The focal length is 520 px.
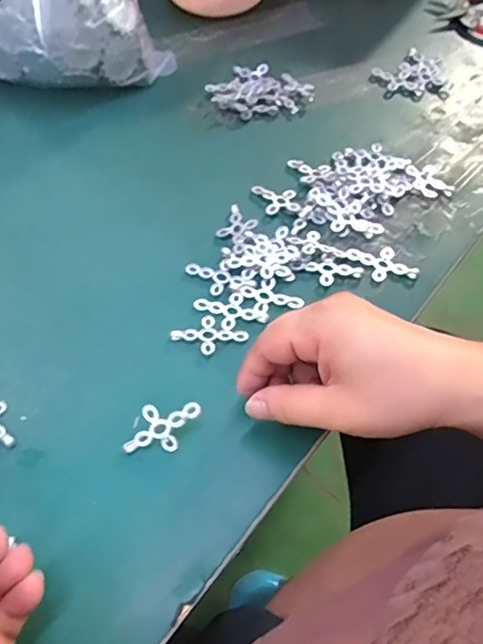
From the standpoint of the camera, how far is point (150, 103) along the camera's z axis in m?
0.46

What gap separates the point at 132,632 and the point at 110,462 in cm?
8.9

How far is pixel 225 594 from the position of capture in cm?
90.2

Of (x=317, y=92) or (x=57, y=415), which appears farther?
(x=317, y=92)

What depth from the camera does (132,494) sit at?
281 millimetres

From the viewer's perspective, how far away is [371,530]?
14.24 inches

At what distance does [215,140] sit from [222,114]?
0.098 feet

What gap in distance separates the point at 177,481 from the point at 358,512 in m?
0.31

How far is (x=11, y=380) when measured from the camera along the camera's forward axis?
1.028 feet

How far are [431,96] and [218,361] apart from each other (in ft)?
1.04

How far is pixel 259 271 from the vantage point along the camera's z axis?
1.186 feet

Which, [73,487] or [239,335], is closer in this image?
[73,487]

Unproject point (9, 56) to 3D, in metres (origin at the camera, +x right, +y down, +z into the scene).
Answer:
(-0.183, -0.206, 0.412)

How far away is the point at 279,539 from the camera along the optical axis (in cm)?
94.8

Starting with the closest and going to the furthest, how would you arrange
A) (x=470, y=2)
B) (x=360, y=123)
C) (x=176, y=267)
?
(x=176, y=267) → (x=360, y=123) → (x=470, y=2)

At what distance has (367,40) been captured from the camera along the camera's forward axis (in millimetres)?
508

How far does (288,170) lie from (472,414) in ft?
0.82

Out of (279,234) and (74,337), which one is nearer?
(74,337)

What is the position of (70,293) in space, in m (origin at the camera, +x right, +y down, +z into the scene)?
(-0.116, -0.018, 0.347)

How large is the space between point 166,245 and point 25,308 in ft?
0.35

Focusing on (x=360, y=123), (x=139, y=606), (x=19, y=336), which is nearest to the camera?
(x=139, y=606)

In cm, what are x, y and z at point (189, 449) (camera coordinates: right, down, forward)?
(-3.1, 7.5, 29.6)

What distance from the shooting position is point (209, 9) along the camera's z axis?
1.672ft
